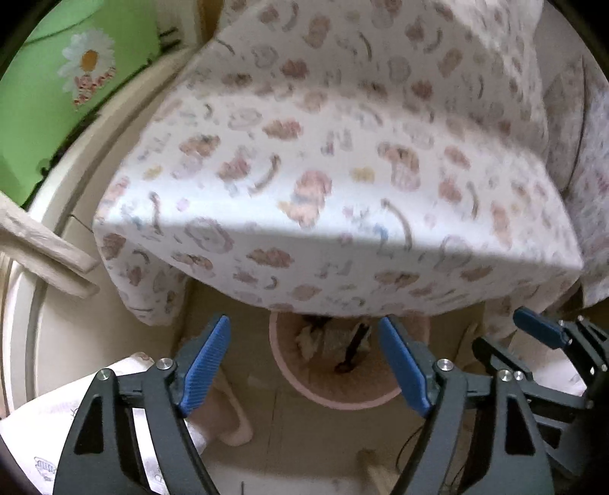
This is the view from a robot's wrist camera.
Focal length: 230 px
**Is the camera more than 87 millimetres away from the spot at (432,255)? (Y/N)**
Y.

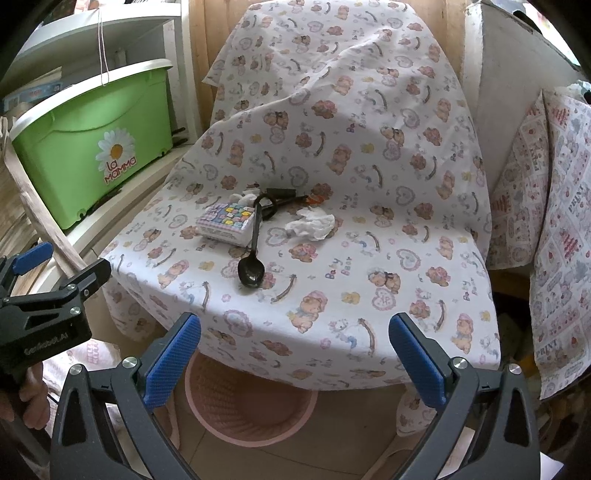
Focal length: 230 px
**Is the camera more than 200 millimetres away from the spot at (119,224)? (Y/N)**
Y.

